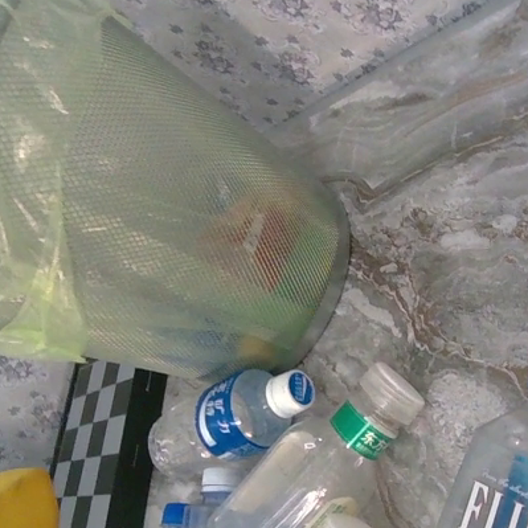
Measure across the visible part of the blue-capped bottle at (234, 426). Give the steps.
Actual size ≈ 6.1 cm
Opposite edges: (215, 384), (249, 457)
Size in the image = sqrt((249 - 215)^2 + (457 - 384)^2) = 81 px
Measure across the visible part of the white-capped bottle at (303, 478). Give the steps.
Actual size ≈ 5.7 cm
Opposite edges: (273, 449), (339, 512)
Size in the image = sqrt((339 - 273)^2 + (512 - 449)^2) = 91 px
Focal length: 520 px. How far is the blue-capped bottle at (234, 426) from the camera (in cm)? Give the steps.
Depth = focal length * actual size / size in the image = 520 * 6.1 / 81 = 39.2 cm
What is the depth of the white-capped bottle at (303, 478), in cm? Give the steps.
Depth = focal length * actual size / size in the image = 520 * 5.7 / 91 = 32.6 cm
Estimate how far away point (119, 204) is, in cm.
28.9
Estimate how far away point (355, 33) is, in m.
0.494
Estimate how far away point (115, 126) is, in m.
0.282
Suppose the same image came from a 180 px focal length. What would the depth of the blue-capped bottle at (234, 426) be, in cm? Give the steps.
Depth = focal length * actual size / size in the image = 180 * 6.1 / 81 = 13.6 cm
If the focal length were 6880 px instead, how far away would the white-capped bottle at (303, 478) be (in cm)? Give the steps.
Depth = focal length * actual size / size in the image = 6880 * 5.7 / 91 = 430.9 cm
